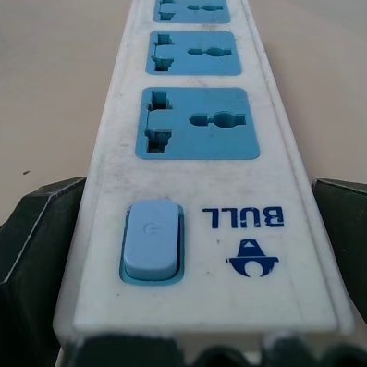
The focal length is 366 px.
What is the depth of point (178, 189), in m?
0.08
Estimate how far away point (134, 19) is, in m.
0.14
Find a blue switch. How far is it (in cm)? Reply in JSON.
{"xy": [152, 239], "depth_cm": 6.9}
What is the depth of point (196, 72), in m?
0.11
